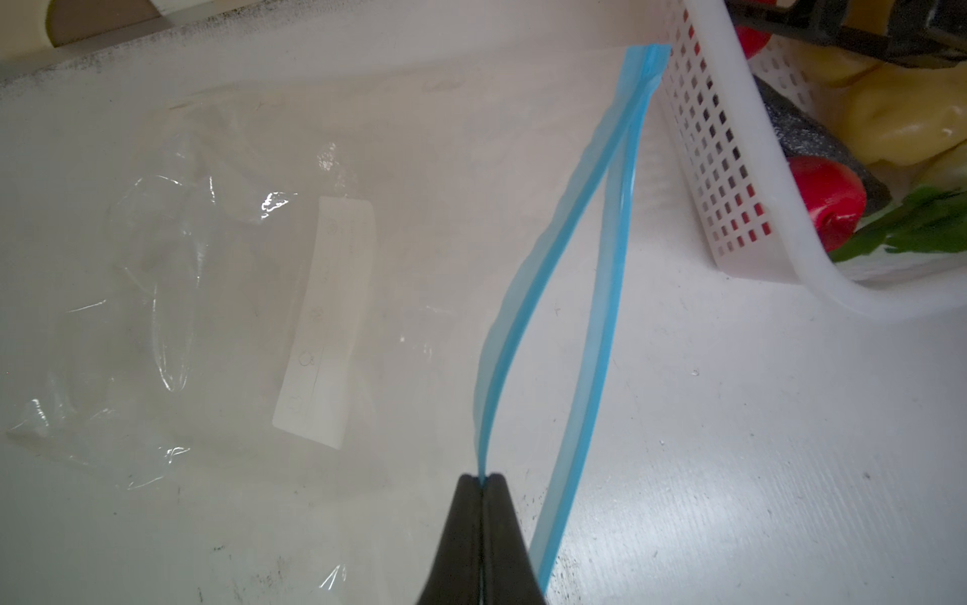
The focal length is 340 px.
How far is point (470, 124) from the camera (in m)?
0.269
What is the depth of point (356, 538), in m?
0.230
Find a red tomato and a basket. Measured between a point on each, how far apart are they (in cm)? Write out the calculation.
Red tomato: pixel (831, 185), depth ~ 19.5 cm
Basket: pixel (763, 242), depth ~ 18.6 cm
Offset across the image ~ 5.7 cm
Depth offset = 19.5 - 18.6 = 0.9 cm
Straight-line distance = sqrt(offset across the image**2 + depth offset**2) = sqrt(5.7**2 + 0.9**2) = 5.8 cm
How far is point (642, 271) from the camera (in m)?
0.253
